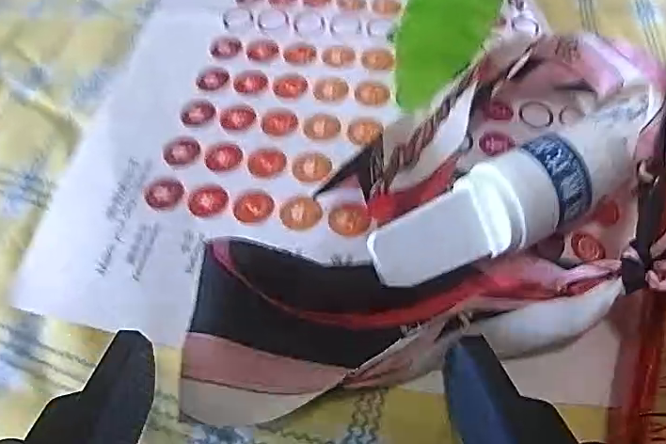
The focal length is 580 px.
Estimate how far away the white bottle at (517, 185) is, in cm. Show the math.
Actual size ≈ 2.2 cm
Endpoints: (502, 154), (544, 238)
Size in pixels = √((544 - 502)² + (238 - 154)²) = 94 px
Distance from the camera = focal length · actual size / size in pixels = 580 · 2.2 / 94 = 13.6 cm
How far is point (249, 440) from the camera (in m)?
0.115
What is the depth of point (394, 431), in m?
0.114
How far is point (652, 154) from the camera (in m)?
0.125
